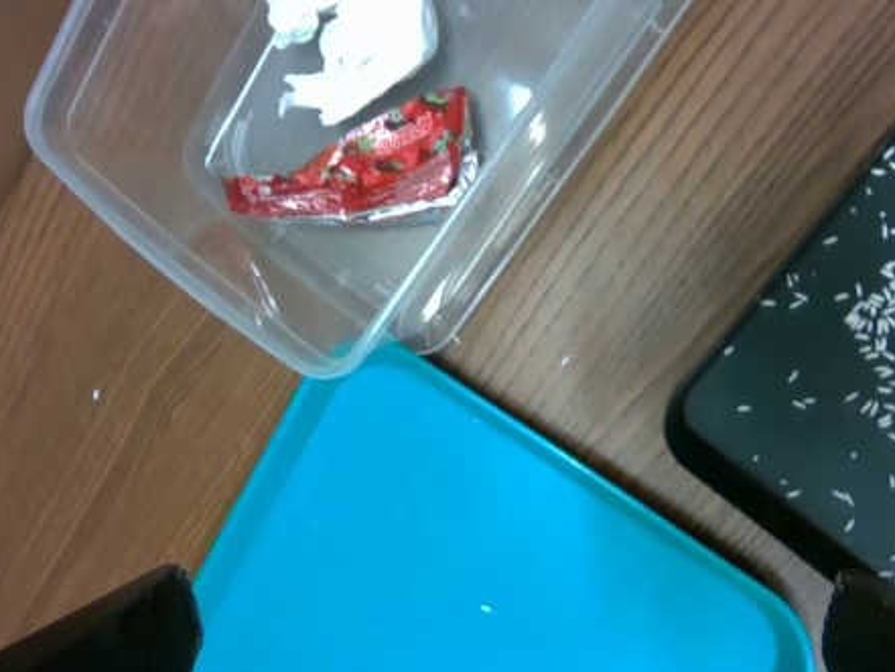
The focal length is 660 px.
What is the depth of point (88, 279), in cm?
40.4
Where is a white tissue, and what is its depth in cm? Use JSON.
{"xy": [380, 33], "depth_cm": 30.8}
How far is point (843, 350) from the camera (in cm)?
30.6
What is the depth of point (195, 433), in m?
0.399
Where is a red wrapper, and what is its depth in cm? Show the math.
Position in the image: (394, 171)
Endpoints: (226, 188), (470, 144)
Apparent size = sqrt((470 - 226)**2 + (188 - 144)**2) = 248 px
Physical size ~ 12.1 cm
Distance from the camera = focal length * physical size / apparent size = 660 * 12.1 / 248 = 32.2 cm
